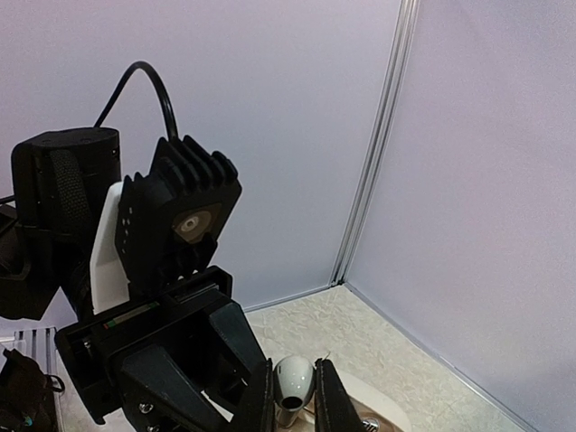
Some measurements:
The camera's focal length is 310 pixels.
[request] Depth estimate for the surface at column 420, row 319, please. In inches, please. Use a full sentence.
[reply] The range from the camera to the surface at column 420, row 319 is 26.0 inches.
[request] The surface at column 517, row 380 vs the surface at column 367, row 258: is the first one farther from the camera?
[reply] no
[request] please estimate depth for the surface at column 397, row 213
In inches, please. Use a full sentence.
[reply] The surface at column 397, row 213 sits 27.8 inches from the camera.
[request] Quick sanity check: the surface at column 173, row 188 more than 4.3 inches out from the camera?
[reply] no
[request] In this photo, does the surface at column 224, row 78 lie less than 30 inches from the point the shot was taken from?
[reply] yes
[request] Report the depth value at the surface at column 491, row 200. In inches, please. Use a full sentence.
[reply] The surface at column 491, row 200 sits 20.2 inches from the camera.
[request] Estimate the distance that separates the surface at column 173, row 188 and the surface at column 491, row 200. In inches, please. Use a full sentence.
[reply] The vector from the surface at column 173, row 188 to the surface at column 491, row 200 has a length of 24.0 inches.
